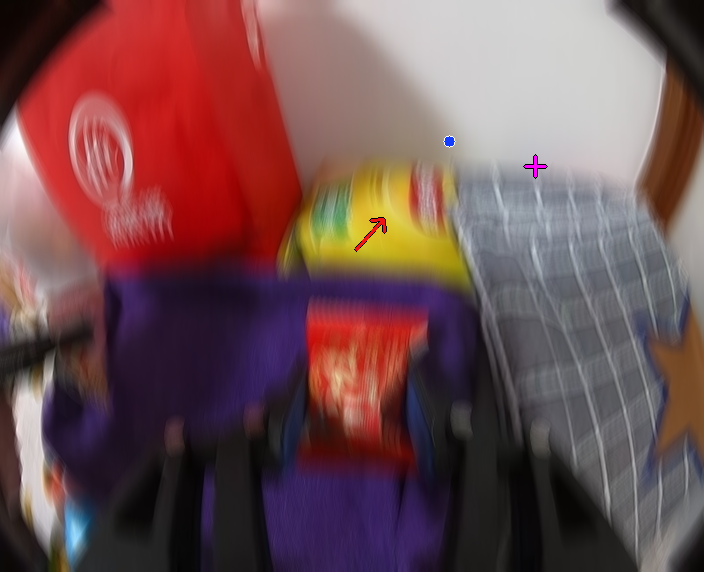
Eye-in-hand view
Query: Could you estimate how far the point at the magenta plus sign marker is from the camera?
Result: The camera's distance to the point at the magenta plus sign marker comes out to 224mm.
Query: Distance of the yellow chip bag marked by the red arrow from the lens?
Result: The camera is separated from the yellow chip bag marked by the red arrow by 185mm.
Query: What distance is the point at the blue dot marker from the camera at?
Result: The point at the blue dot marker appears at a camera distance of 219mm.
